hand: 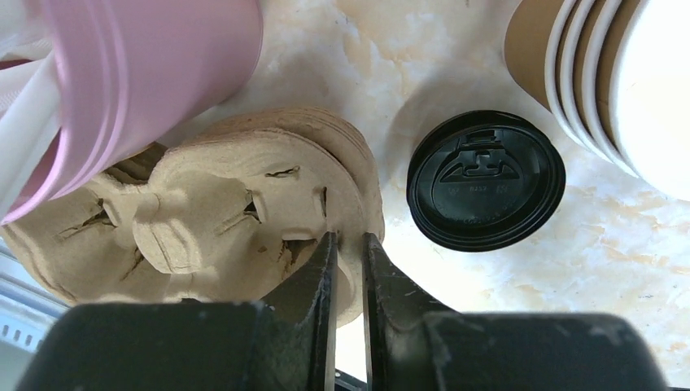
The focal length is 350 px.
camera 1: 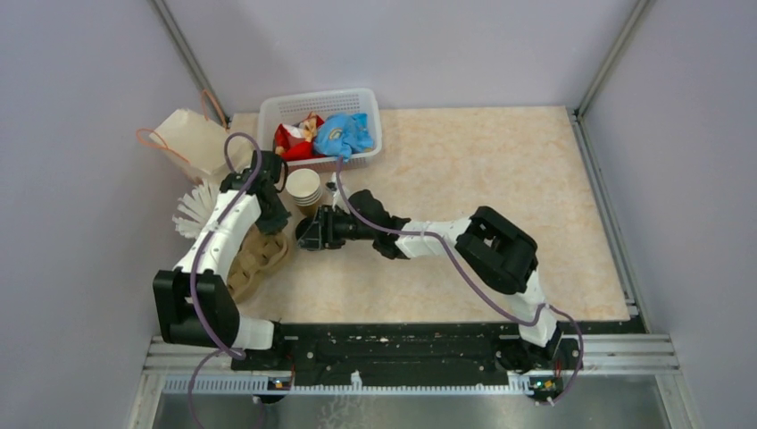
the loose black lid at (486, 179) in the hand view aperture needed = 9 cm
